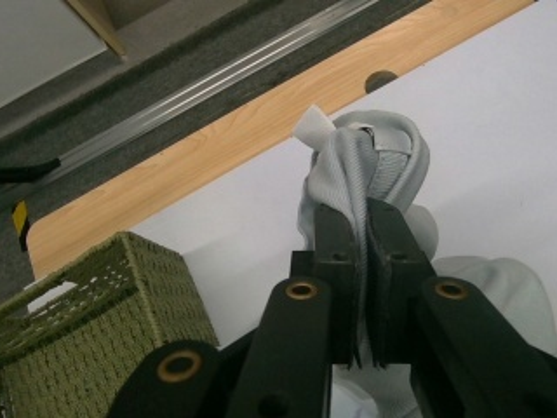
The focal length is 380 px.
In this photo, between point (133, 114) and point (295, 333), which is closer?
point (295, 333)

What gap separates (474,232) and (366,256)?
364 mm

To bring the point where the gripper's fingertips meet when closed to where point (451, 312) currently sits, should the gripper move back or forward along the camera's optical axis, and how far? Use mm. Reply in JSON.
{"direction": "back", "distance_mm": 49}

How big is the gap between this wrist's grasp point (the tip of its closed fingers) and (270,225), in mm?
354

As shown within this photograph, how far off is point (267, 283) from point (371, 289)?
0.366 meters

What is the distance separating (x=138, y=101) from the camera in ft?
4.363

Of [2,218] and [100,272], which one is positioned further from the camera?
[2,218]

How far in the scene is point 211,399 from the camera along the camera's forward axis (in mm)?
55

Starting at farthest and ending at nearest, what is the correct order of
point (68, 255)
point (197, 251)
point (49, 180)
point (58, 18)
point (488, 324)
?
point (49, 180), point (58, 18), point (68, 255), point (197, 251), point (488, 324)

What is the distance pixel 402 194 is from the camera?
0.132 metres

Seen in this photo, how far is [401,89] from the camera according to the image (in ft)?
1.537

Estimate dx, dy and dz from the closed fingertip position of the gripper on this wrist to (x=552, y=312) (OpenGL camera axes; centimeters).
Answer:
(25.8, -9.8, -24.5)

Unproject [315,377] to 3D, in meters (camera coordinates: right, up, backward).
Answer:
(0.005, -0.023, -0.052)

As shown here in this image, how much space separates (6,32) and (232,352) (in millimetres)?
1481

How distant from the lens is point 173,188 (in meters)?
0.537

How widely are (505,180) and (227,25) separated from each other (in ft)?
3.846

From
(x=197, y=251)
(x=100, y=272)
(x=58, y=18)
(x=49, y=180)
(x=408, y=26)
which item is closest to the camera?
(x=100, y=272)

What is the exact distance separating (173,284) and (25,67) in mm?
1265

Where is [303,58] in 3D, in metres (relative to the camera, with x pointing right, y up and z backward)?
(0.083, 0.484, -1.209)

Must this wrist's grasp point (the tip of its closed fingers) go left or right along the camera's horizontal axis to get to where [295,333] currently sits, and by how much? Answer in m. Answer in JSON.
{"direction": "left", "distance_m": 0.017}

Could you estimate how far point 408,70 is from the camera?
49.3 centimetres

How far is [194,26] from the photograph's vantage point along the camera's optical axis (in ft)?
4.356

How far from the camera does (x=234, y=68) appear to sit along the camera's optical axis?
1252 millimetres

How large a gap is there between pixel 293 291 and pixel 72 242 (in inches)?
22.08

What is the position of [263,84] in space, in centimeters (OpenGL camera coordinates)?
(-4.5, 40.0, -122.3)

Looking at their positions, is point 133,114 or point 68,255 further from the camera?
point 133,114

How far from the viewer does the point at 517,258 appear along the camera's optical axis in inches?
14.98
